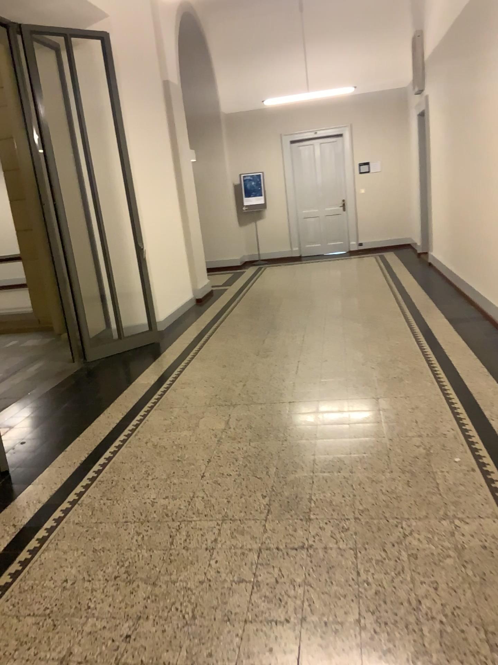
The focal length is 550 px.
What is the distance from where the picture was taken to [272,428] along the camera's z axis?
3469 mm

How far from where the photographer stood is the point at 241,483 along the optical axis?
2.87m

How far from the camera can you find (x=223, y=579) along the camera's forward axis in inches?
85.9

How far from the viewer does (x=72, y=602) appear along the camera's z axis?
216 cm

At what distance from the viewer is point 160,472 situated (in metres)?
3.08

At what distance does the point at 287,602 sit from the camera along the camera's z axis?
2.02m

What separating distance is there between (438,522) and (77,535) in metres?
1.64

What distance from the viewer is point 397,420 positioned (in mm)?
3383

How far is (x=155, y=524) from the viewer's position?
2596 millimetres

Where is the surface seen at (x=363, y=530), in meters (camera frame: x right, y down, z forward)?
(0.49, 0.88, 2.37)

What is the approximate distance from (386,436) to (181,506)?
1.25 meters

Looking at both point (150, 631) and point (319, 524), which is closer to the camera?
point (150, 631)

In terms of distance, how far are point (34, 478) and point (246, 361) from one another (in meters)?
2.10

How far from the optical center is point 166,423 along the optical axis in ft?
12.3

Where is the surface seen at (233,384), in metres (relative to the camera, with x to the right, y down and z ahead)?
(-0.11, 0.46, 4.31)

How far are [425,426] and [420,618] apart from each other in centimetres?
152

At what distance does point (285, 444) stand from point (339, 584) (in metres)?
1.20

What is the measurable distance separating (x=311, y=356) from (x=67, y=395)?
6.76ft

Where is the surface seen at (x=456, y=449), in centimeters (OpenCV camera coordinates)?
(111, 66, 295)
